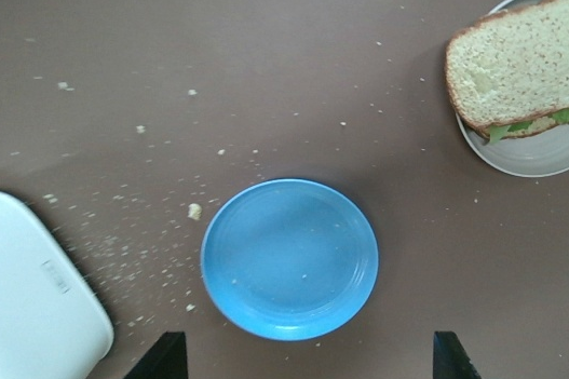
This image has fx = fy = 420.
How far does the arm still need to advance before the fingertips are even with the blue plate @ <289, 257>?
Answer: 12.7 in
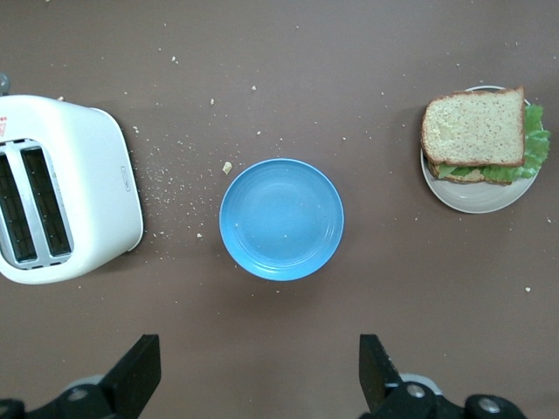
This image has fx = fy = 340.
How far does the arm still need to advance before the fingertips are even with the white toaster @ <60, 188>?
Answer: 8.9 in
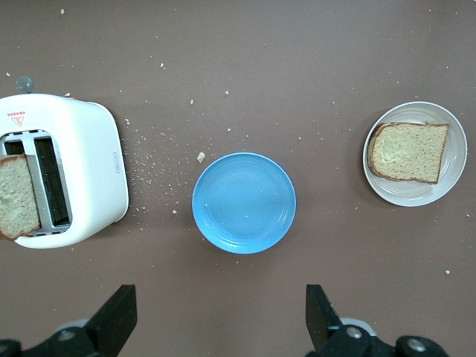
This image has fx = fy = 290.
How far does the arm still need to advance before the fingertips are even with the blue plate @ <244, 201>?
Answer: 15.9 in
